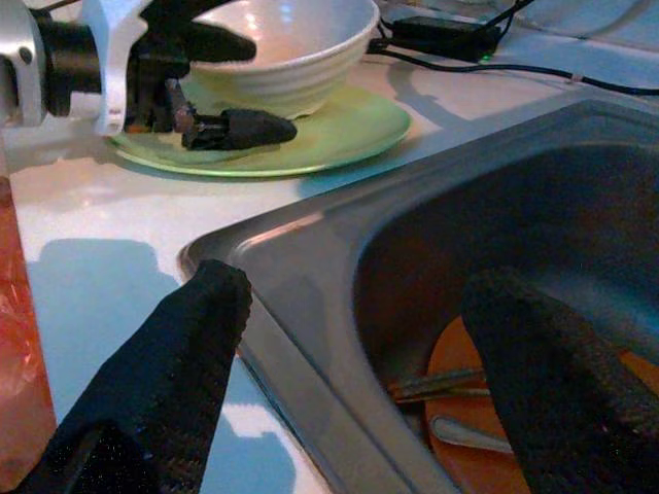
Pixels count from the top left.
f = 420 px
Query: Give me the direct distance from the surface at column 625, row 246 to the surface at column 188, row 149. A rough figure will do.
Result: 15 in.
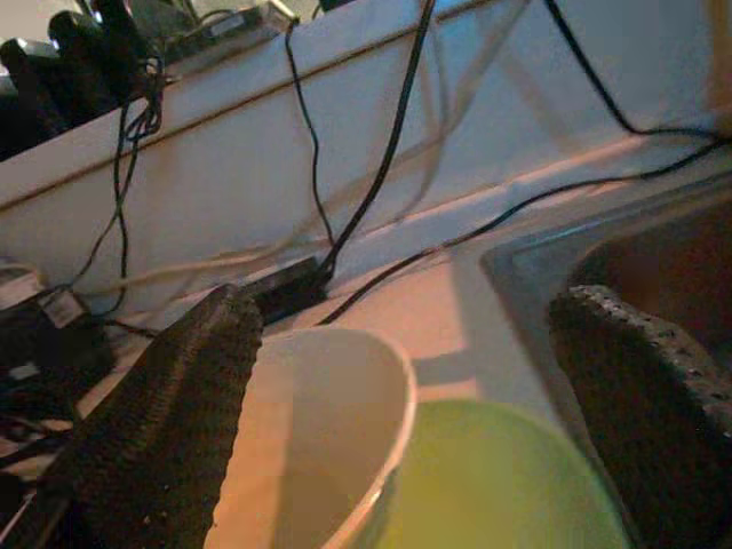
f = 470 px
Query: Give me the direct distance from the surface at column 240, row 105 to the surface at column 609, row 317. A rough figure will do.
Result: 16 in.
